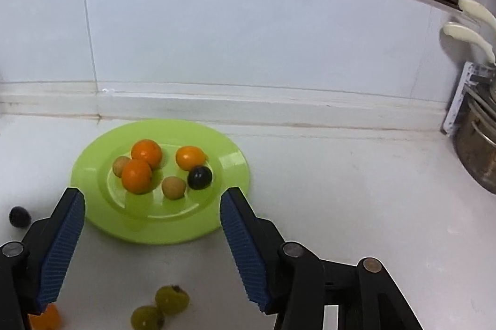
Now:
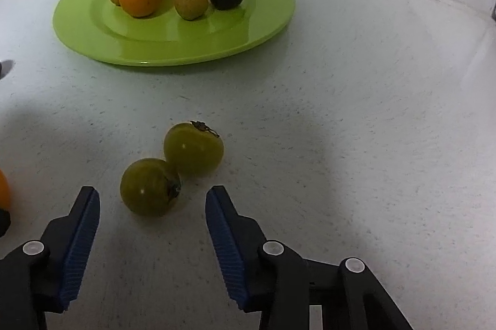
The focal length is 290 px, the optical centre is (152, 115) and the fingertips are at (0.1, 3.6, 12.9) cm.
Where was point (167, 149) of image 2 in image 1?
[156, 301]
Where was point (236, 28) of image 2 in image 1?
[205, 211]
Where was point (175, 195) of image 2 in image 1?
[162, 325]
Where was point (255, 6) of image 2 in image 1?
[221, 183]
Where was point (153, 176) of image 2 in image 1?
[150, 316]
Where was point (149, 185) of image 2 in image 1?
[147, 320]
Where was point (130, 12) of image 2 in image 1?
[128, 189]
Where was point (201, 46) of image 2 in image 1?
[180, 226]
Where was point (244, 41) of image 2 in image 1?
[211, 225]
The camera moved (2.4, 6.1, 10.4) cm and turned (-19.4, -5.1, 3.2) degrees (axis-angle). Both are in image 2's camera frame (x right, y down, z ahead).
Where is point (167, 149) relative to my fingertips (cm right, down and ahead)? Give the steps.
Match in image 1: (156, 301)
Lens distortion: too large to triangulate
Depth ≈ 13.9 cm
Right of the camera = (x - centre x) × depth / focal length = (167 - 152) × 13.9 / 290 = 0.7 cm
Down from the camera = (y - centre y) × depth / focal length = (149 - 115) × 13.9 / 290 = 1.6 cm
Offset = (right, down, depth) - fingertips = (0.7, 1.6, 13.9) - (0.1, 3.6, 12.9) = (0.6, -2.0, 1.0) cm
If I closed now, would that point be between the fingertips? maybe
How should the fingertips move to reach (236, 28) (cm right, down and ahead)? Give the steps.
Match in image 1: (205, 211)
Lens distortion: too large to triangulate
Depth ≈ 20.3 cm
Right of the camera ≈ 6.3 cm
Down from the camera ≈ -6.5 cm
Offset = (right, down, depth) - fingertips = (6.3, -6.5, 20.3) - (0.1, 3.6, 12.9) = (6.2, -10.1, 7.4) cm
If I closed now, would that point be between the fingertips? no
